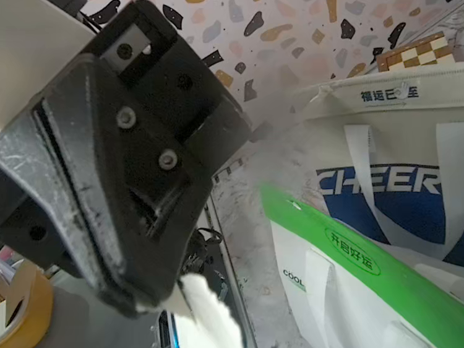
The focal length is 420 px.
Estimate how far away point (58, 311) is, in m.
0.81
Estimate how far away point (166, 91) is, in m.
0.17
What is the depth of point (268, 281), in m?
0.61
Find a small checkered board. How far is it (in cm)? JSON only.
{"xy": [430, 51], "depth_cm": 71.5}
